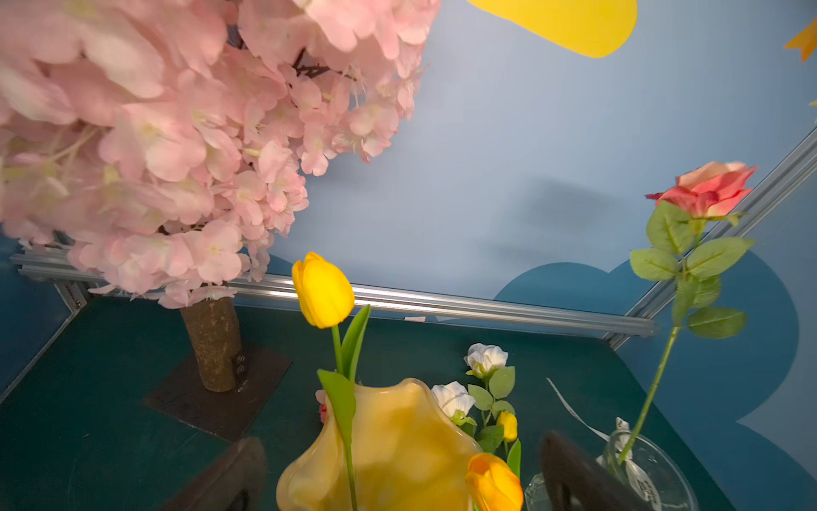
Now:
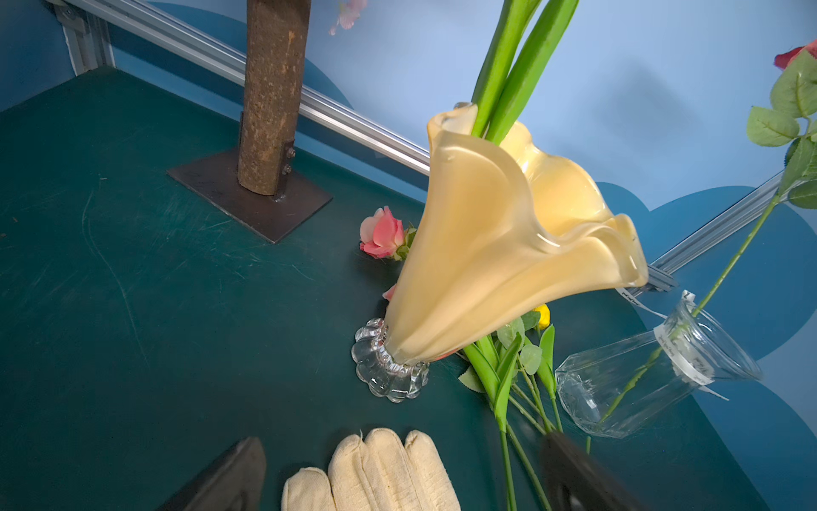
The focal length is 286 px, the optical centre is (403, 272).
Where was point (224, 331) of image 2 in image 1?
out of view
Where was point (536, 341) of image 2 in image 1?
[503, 458]
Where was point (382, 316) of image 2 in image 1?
hidden
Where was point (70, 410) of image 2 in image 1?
out of view
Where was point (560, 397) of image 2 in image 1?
out of view
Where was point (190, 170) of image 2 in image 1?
[160, 391]
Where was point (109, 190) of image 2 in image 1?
[92, 444]
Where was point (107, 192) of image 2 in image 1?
[90, 448]
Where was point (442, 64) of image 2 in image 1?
[370, 219]
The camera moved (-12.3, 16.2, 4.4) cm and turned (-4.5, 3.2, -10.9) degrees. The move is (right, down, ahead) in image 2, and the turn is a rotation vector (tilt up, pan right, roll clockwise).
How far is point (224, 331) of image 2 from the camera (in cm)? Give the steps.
Same point in image 1: out of view, so can't triangulate
Estimated depth ≈ 24.6 cm
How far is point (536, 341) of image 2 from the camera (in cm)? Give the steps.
Same point in image 1: (503, 458)
Lens distortion: small, but non-square pixels can throw off triangulation
Estimated depth ≈ 43.9 cm
